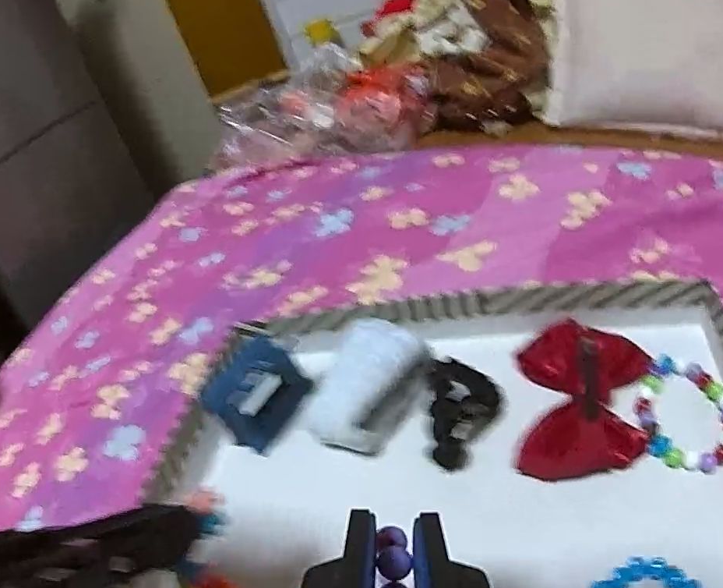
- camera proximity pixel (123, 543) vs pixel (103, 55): pixel (123, 543)
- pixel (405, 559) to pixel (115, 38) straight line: 1.889 meters
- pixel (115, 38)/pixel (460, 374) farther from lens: pixel (115, 38)
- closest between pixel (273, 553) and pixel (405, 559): pixel (405, 559)
